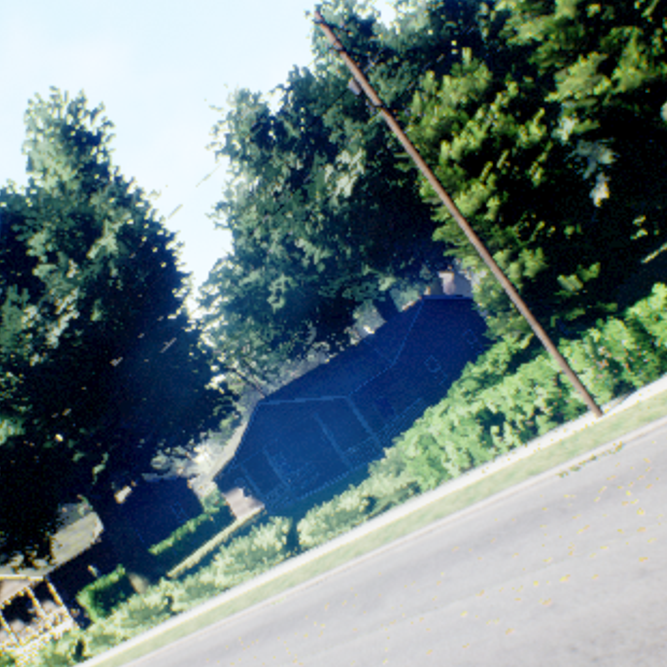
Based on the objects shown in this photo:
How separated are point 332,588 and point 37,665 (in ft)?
75.4

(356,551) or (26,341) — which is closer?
(356,551)

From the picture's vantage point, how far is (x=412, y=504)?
65.0 feet

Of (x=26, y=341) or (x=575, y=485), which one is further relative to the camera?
(x=26, y=341)

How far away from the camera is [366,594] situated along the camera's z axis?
48.2 ft

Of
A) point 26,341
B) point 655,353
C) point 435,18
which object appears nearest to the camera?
point 655,353

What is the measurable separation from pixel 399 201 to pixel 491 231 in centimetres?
1877

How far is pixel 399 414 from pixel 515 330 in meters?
11.3

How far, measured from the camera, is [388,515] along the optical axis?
2037 centimetres

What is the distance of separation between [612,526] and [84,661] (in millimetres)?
27259

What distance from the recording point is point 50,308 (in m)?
27.8

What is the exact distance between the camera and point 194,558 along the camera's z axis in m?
44.1

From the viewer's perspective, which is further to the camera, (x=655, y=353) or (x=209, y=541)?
(x=209, y=541)

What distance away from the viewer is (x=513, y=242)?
2851 cm

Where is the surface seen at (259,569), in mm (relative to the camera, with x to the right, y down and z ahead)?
(-2687, 8330, 23899)

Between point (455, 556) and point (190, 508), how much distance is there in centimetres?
4561

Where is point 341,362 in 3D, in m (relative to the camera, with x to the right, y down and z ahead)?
(0.29, 1.76, 40.28)

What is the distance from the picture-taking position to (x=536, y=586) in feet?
33.4

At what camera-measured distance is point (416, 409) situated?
121 feet

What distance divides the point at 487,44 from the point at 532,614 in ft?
225

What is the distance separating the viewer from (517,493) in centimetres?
1517

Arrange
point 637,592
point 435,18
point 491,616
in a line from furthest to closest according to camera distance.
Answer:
point 435,18
point 491,616
point 637,592

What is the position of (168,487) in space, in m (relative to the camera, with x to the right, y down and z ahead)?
(-13.67, 12.71, 55.31)
